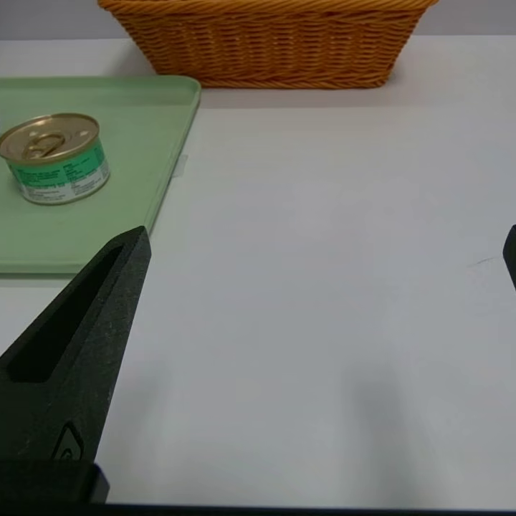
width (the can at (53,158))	0.058 m
